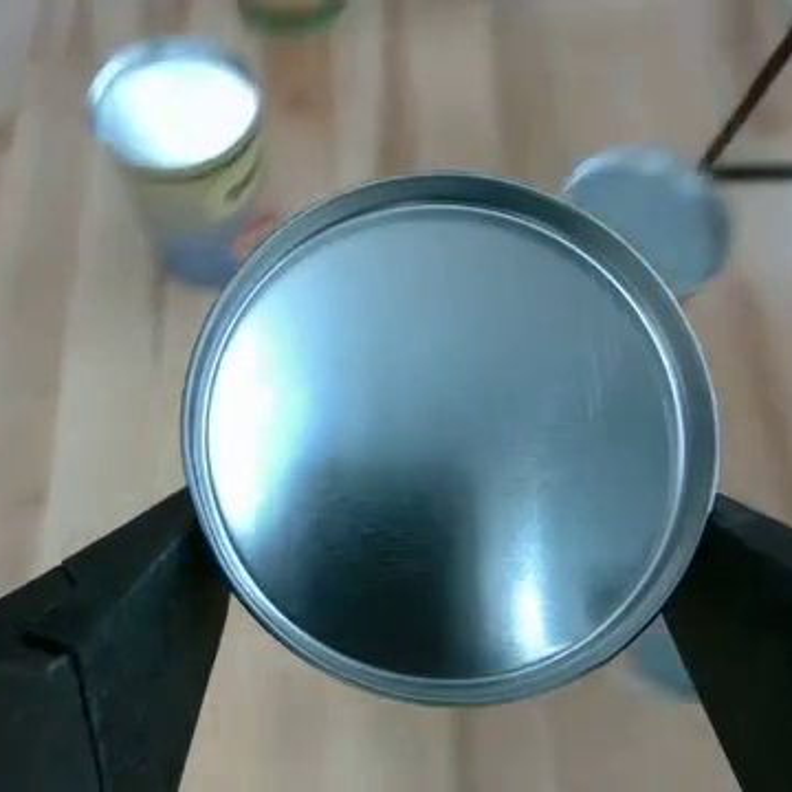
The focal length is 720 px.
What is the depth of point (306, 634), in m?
0.08
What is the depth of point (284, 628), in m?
0.08
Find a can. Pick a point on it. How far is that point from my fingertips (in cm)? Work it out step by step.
Where the fingertips would meet: at (462, 518), depth: about 10.9 cm
Can: at (449, 441), depth: about 8.9 cm
Forward = object depth - fingertip depth = 8.9 - 10.9 = -2.0 cm
Right of the fingertips: about -0.3 cm
Down from the fingertips: about -1.3 cm
Total distance = sqrt(forward^2 + right^2 + down^2) = sqrt((-2.0)^2 + (-0.3)^2 + (-1.3)^2) = 2.4 cm
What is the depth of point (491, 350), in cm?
9.1
